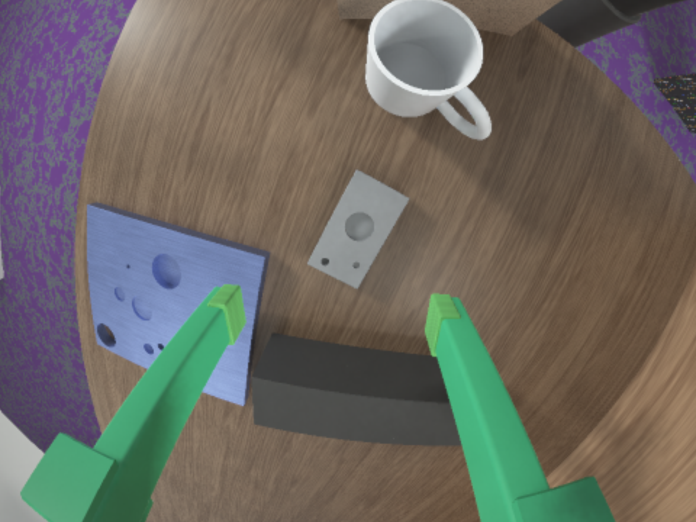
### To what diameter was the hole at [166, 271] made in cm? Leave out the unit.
3.5

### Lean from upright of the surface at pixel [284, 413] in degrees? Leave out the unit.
90

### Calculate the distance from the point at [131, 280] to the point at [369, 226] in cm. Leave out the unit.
24.2

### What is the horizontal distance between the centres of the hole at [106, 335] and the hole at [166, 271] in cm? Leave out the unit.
14.8

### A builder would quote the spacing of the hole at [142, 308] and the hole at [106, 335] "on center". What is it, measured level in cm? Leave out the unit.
9.0

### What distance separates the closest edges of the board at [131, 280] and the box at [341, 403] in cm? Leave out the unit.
1.6

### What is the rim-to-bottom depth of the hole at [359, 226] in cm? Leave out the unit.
0.5

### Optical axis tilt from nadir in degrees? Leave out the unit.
18

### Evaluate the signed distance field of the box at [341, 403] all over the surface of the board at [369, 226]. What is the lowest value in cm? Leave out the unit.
6.5

